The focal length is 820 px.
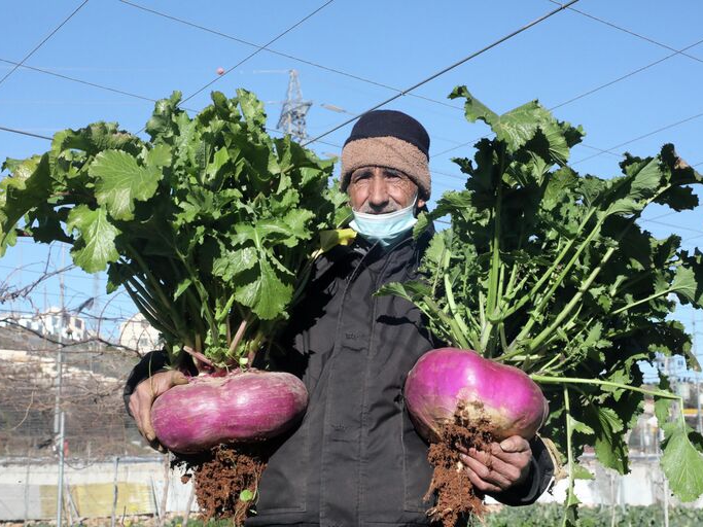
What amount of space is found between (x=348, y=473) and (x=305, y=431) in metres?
0.21

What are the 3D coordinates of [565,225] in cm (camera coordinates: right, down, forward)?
(67, -12, 258)

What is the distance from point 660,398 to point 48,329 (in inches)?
376

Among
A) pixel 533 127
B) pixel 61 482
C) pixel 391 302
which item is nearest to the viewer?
pixel 533 127

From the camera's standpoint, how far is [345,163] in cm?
329

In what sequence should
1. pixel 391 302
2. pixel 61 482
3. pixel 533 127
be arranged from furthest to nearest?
pixel 61 482 > pixel 391 302 > pixel 533 127

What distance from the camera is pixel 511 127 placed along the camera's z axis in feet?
7.91

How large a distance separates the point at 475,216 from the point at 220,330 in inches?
36.4

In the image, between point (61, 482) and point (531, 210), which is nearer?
point (531, 210)

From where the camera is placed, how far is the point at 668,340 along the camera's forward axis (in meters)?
2.96

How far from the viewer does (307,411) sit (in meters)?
2.65

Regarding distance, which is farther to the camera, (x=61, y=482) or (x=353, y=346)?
(x=61, y=482)

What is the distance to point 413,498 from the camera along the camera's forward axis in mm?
2504

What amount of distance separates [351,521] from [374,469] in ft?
0.55

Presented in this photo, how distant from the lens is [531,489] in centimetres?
257

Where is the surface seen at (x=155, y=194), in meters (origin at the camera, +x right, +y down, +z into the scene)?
(-0.59, -0.21, 2.44)

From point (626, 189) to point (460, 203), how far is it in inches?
20.5

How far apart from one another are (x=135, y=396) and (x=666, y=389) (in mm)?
2003

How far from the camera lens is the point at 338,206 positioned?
2.98 m

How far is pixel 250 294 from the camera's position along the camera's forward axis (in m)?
2.56

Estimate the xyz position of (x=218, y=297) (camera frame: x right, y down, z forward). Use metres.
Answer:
(-0.45, 0.12, 2.74)

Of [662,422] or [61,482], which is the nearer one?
[662,422]

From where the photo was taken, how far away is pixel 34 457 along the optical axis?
15129 mm
